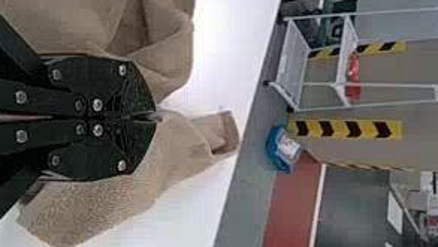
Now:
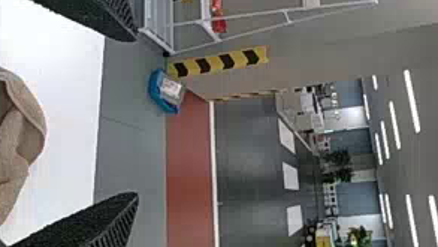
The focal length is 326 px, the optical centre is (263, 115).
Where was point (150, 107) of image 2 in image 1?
[263, 162]
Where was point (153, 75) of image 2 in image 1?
[273, 130]
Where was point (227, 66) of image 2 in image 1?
[353, 134]
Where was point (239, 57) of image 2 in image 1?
[369, 127]
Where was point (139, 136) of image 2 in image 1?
[247, 192]
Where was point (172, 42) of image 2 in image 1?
[299, 100]
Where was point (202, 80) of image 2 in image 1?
[322, 143]
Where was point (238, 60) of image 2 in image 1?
[366, 130]
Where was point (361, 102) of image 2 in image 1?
out of view
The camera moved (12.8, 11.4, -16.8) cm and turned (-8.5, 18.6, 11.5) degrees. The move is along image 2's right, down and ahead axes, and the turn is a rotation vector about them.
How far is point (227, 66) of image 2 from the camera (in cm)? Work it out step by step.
In image 1: (353, 134)
Lens distortion: small
Corrected for the turn = (353, 134) rotated by (8.5, -18.6, -11.5) degrees = (243, 78)
Shift in x = 243 - 227 = 16 px
Pixels from centre = 243 - 263 = -20 px
Depth = (focal length * move right - pixels from centre * move ahead) / shift = (326 * 12.8 - (-20) * (-16.8)) / 16 = (4172.8 - 336) / 16 = 3836.8 / 16 = 239.8 cm
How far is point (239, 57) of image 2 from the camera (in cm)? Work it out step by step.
In image 1: (369, 127)
Lens distortion: small
Corrected for the turn = (369, 127) rotated by (8.5, -18.6, -11.5) degrees = (256, 69)
Shift in x = 256 - 239 = 17 px
Pixels from centre = 256 - 263 = -7 px
Depth = (focal length * move right - pixels from centre * move ahead) / shift = (326 * 12.8 - (-7) * (-16.8)) / 17 = (4172.8 - 117.6) / 17 = 4055.2 / 17 = 238.5 cm
